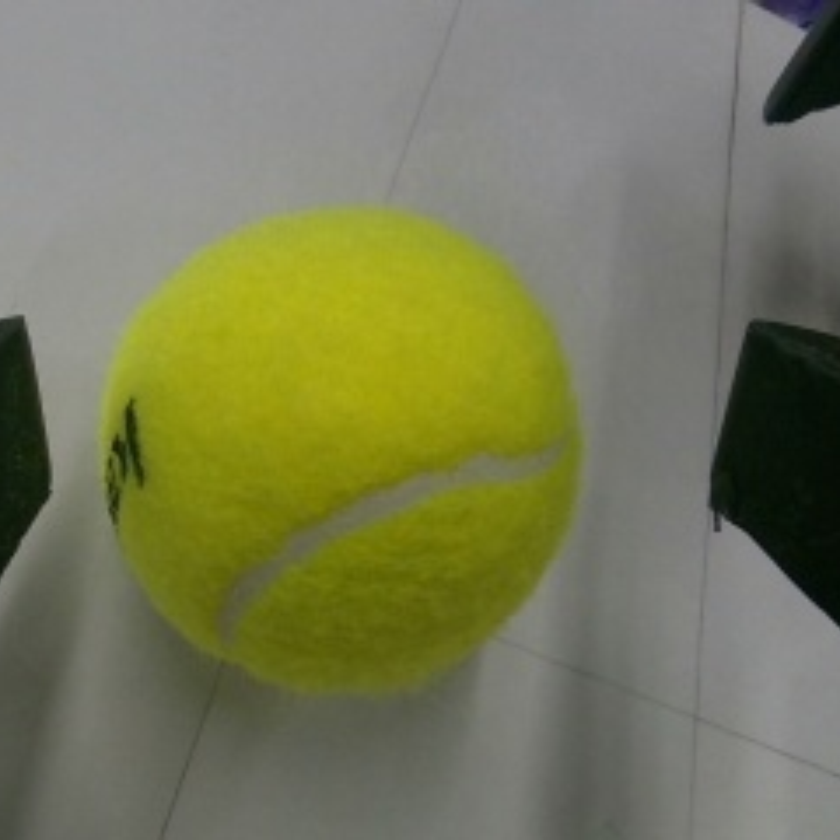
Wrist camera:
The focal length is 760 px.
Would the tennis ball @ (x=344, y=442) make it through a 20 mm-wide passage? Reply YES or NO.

NO.

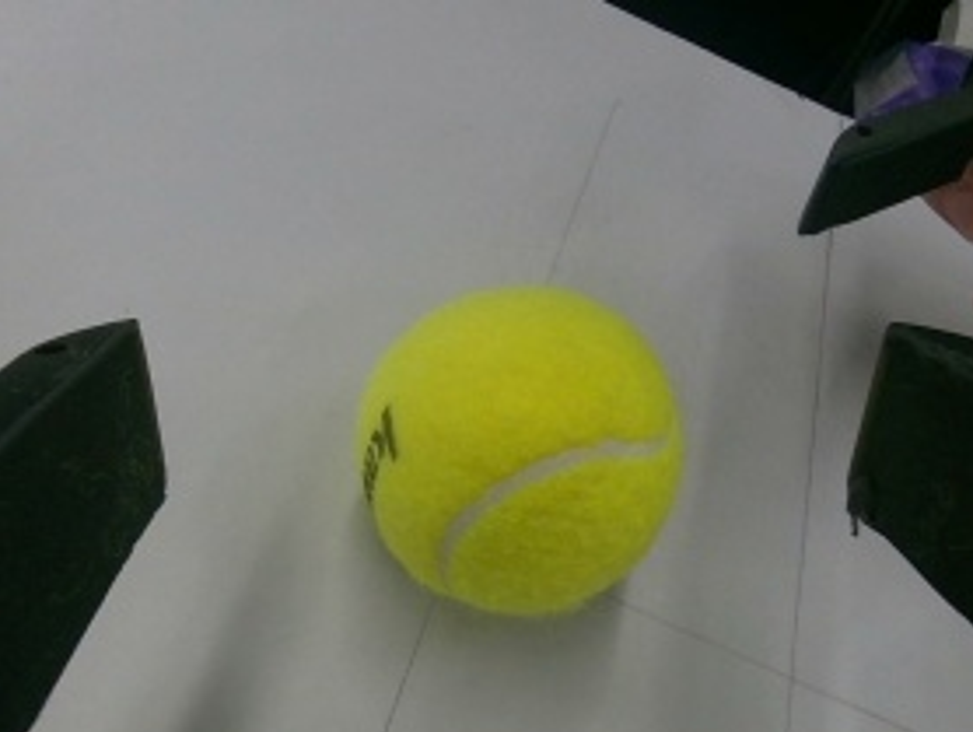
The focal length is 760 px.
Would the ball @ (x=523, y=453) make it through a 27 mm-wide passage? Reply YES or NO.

NO.

